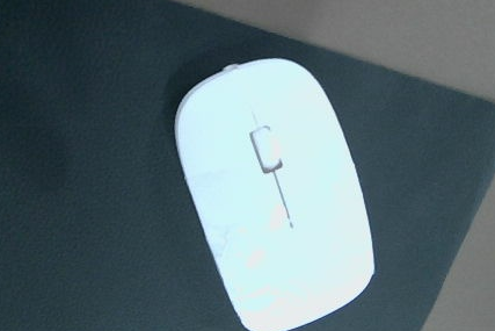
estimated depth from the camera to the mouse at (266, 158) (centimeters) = 19.6
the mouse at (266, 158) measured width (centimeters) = 6.2
